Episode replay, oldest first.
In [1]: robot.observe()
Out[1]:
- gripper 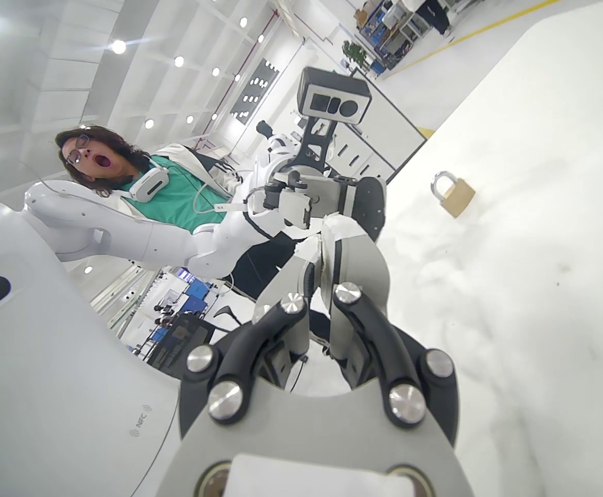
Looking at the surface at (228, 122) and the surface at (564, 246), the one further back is the surface at (228, 122).
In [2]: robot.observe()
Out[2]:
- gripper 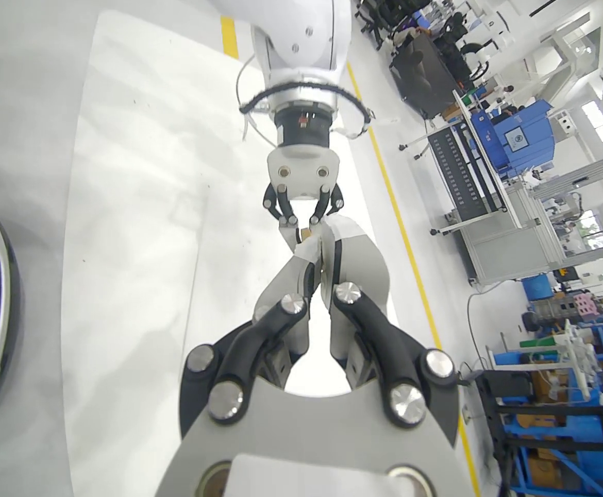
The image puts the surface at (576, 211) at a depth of 2.20 m.
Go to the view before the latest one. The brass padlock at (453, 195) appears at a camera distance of 0.33 m.
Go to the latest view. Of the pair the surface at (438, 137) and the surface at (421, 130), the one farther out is the surface at (421, 130).
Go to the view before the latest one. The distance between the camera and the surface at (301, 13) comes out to 5.31 m.
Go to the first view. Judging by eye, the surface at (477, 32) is 2.59 m from the camera.
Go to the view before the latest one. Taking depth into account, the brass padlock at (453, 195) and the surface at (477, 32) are 3.91 m apart.
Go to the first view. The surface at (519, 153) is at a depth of 0.30 m.
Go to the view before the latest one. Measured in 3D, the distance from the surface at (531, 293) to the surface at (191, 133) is 7.26 m.
